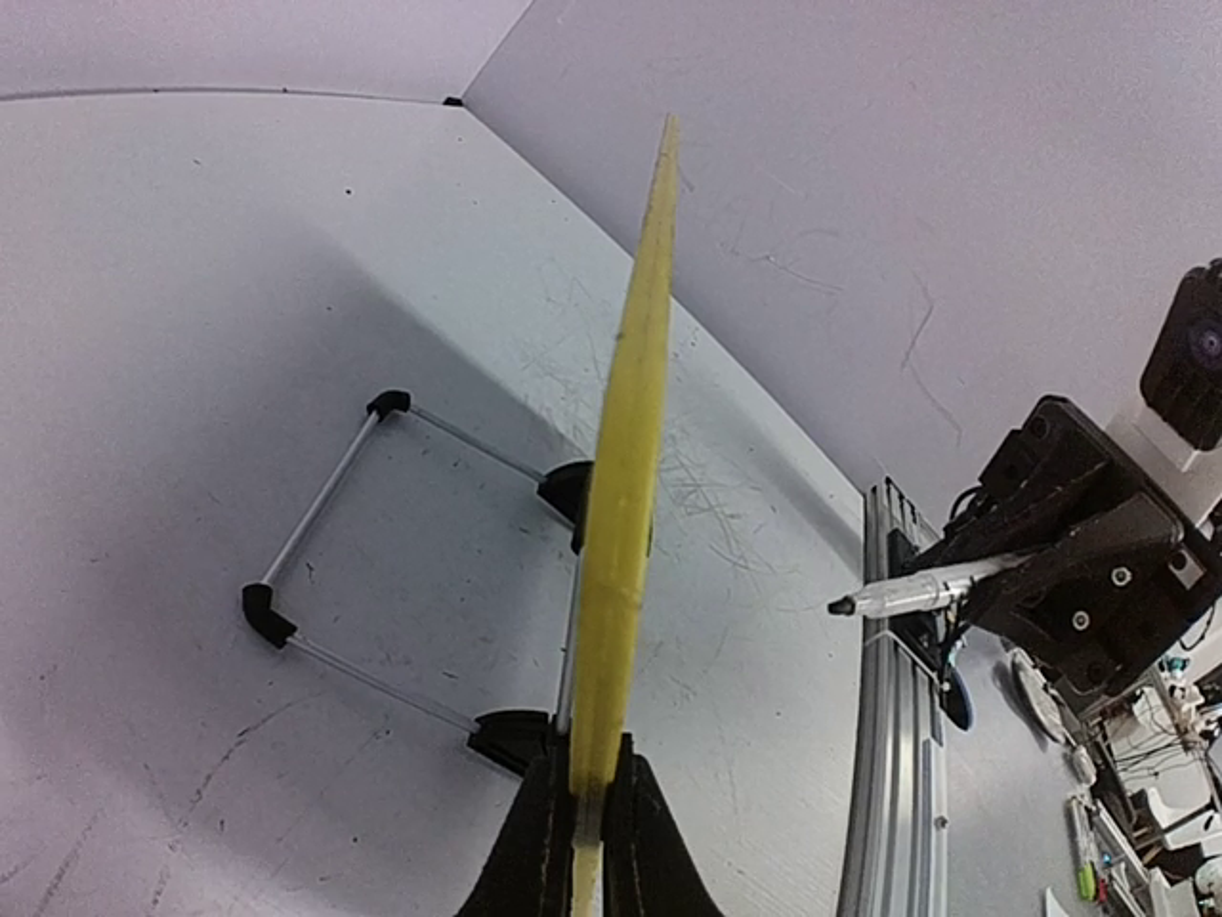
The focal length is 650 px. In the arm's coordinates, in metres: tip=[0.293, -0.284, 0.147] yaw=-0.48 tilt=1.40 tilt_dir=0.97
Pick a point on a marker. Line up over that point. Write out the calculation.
Marker: at (940, 587)
Going straight down, the gripper lands at: (331, 890)
Error right in the picture ≈ 0.078 m
Error up in the picture ≈ 0.050 m
Picture right, in the arm's axes = (cos(yaw), sin(yaw)) = (cos(-0.48), sin(-0.48)) = (0.887, -0.462)
Picture up, in the arm's axes = (-sin(yaw), cos(yaw)) = (0.462, 0.887)
Move = error right × picture right + error up × picture up = 0.078 × (0.887, -0.462) + 0.050 × (0.462, 0.887) = (0.092, 0.008) m
New position = tip + move = (0.293, -0.284) + (0.092, 0.008) = (0.385, -0.276) m
Length of the move = √(0.092² + 0.008²) = 0.092 m
Lined up before the move (within 0.02 m)? 0.092 ≥ 0.02, so no
